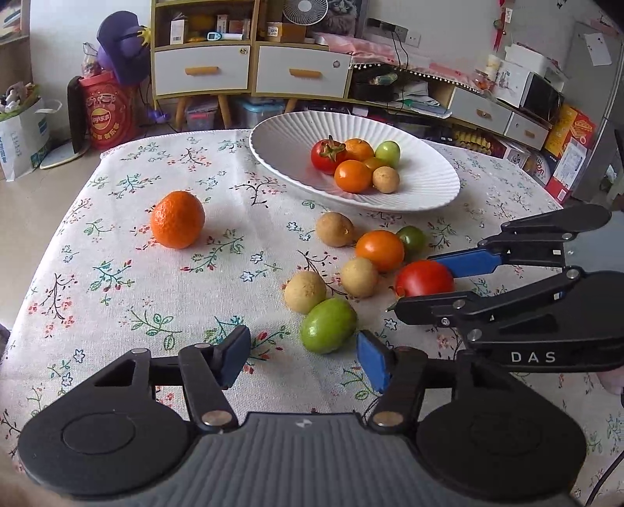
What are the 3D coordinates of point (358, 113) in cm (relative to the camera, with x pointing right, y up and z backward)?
(24.1, 67.1, -112.9)

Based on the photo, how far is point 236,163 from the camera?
0.29 metres

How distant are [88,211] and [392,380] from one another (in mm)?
286

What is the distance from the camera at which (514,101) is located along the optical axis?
1.11m

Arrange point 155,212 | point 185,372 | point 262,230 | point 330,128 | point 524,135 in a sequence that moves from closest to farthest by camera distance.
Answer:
point 185,372
point 155,212
point 262,230
point 330,128
point 524,135

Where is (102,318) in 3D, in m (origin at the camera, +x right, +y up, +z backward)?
(-0.130, -0.033, -0.153)

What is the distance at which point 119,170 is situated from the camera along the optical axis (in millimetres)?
271

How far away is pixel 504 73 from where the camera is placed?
110.0cm

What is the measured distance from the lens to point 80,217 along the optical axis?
214 mm

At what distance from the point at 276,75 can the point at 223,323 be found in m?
1.07

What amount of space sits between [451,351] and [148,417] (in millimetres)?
180

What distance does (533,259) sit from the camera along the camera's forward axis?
13.7cm

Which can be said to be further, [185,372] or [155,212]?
[155,212]

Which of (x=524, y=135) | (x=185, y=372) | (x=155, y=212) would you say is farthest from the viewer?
(x=524, y=135)

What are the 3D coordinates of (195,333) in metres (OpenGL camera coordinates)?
(-0.063, -0.039, -0.159)

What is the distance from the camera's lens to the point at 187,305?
0.17 meters

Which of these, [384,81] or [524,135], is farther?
[524,135]

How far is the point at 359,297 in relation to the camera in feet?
0.61

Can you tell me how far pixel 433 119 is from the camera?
1.19 m

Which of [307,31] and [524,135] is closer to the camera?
[307,31]

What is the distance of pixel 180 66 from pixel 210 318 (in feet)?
3.50

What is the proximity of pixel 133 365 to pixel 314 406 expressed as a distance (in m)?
0.09

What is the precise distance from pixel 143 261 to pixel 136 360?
13.0cm
